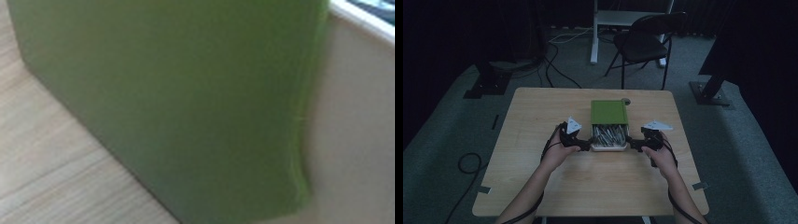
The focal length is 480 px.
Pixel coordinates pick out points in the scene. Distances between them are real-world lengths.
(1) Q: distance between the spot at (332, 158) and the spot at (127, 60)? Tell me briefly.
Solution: Looks like 3 inches.
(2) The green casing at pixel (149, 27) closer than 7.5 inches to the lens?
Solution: yep
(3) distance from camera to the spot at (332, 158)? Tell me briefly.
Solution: Depth: 4 inches.
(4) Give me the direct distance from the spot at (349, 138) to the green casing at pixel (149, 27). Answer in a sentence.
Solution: It's about 2 inches.
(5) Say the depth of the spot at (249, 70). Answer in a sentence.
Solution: I'd say 4 inches.
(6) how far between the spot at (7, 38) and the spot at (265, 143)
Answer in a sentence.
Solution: That's roughly 7 inches.
